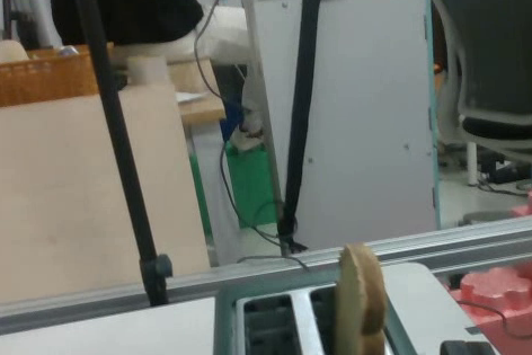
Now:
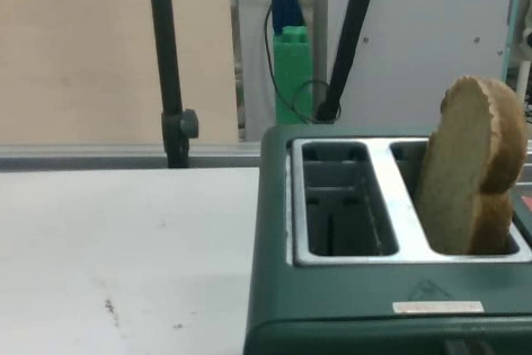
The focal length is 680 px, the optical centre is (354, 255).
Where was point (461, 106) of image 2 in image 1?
[348, 268]
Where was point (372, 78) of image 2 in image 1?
[321, 191]
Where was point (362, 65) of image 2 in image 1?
[310, 182]
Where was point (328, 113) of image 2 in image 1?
[286, 228]
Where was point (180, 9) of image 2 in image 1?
[145, 164]
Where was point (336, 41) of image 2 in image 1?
[285, 165]
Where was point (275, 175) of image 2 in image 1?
[224, 332]
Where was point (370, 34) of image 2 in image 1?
[313, 155]
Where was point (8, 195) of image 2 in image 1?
out of view
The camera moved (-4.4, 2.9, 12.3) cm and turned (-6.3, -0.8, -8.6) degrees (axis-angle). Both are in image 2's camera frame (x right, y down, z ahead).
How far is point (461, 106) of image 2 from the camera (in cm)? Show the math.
Same point in image 1: (348, 268)
Lens distortion: small
With the camera's turn undone = (348, 268) rotated by (6.3, 0.8, 8.6) degrees = (361, 193)
Disparity in x = 361 − 461 = -100 px
Pixels from centre = 361 − 354 = 7 px
Depth = (focal length × move right − pixels from centre × move ahead) / disparity = (680 × (-4.4) − 7 × 12.3) / (-100) = (-2992 − 86.1) / (-100) = -3078.1 / (-100) = 30.8 cm
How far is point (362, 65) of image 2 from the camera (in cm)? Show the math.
Same point in image 1: (310, 182)
Lens distortion: small
With the camera's turn undone = (310, 182) rotated by (6.3, 0.8, 8.6) degrees = (336, 100)
Disparity in y = 100 − 65 = 35 px
Pixels from centre = 100 − 255 = -155 px
Depth = (focal length × move down − pixels from centre × move ahead) / disparity = (680 × 2.9 − (-155) × 12.3) / 35 = (1972 − (-1906.5)) / 35 = 3878.5 / 35 = 110.8 cm
